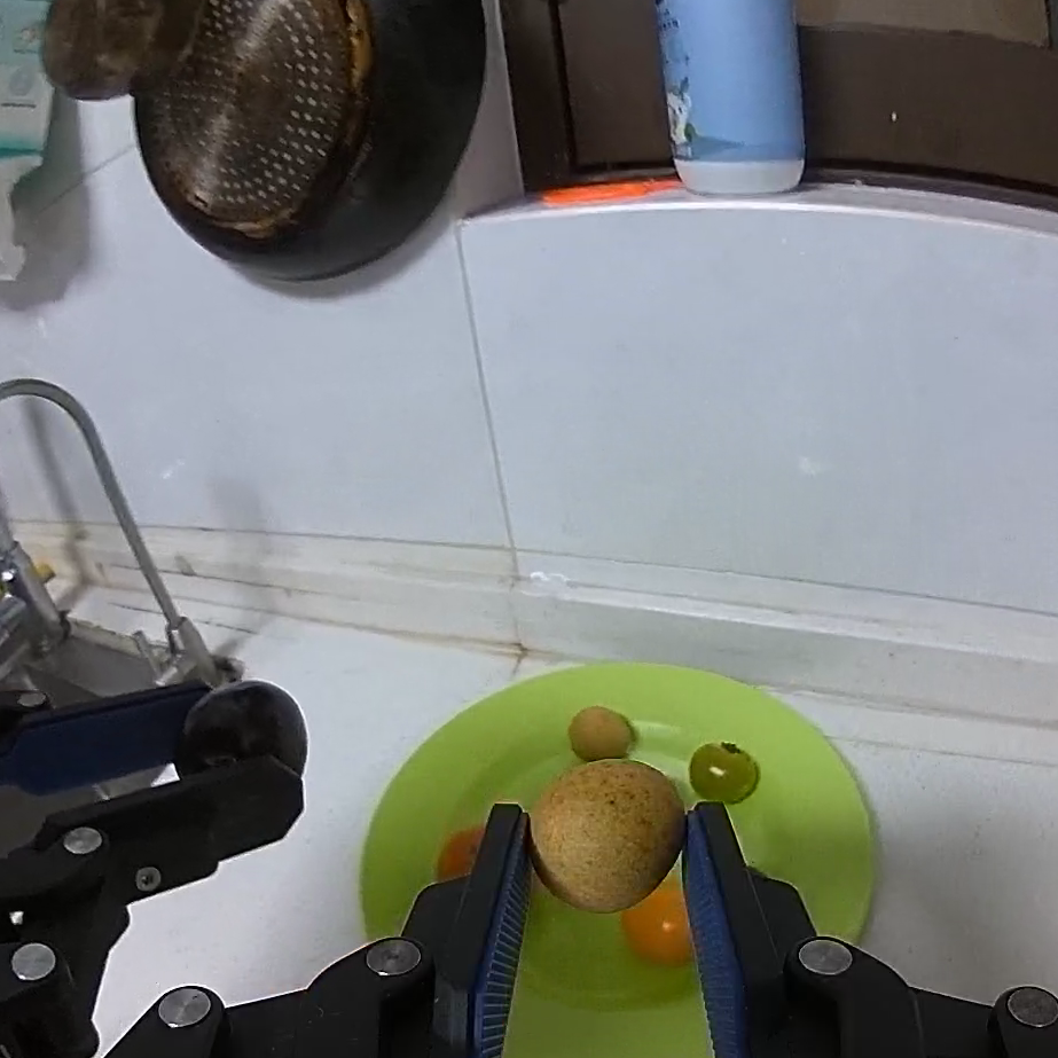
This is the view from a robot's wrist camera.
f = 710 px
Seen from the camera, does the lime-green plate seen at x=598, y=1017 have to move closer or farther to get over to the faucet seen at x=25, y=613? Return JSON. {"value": "farther"}
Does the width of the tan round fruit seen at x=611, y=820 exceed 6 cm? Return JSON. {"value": false}
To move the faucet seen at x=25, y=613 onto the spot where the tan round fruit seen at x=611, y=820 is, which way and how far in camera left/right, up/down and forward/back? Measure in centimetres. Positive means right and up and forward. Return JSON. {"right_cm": 53.5, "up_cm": -4.8, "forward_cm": -38.2}
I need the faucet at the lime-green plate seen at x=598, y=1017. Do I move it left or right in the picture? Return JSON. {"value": "right"}
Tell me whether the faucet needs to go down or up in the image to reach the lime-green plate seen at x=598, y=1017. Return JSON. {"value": "down"}
